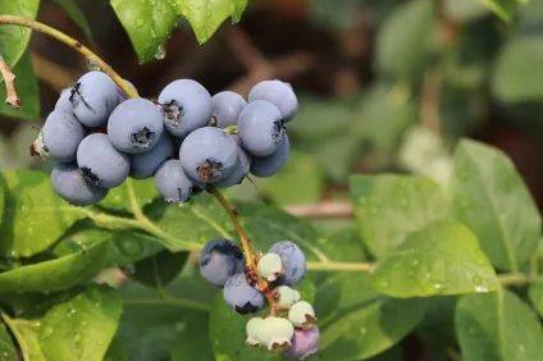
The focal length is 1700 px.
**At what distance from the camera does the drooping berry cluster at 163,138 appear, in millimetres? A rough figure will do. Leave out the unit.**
453

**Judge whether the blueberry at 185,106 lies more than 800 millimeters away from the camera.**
No.

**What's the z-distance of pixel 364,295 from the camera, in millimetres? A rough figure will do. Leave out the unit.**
557

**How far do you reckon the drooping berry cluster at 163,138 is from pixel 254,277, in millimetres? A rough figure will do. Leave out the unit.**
44

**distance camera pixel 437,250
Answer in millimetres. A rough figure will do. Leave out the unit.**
530

